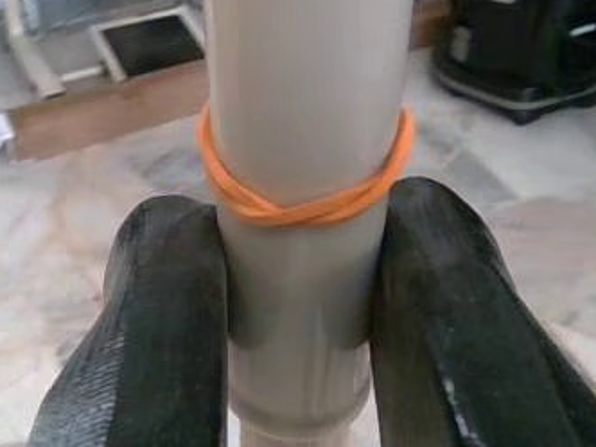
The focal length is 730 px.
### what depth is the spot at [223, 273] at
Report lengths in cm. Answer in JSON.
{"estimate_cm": 8.1}

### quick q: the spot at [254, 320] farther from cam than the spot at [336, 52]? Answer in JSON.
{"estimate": true}

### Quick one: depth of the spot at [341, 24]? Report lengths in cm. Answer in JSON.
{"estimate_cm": 6.6}

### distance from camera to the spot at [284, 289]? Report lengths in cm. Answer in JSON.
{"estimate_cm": 8.5}

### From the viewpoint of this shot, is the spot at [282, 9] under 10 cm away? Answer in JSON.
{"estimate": true}

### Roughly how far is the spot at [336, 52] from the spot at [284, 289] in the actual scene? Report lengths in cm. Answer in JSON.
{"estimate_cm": 3.0}

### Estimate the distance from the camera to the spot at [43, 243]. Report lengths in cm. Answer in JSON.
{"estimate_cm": 121.6}

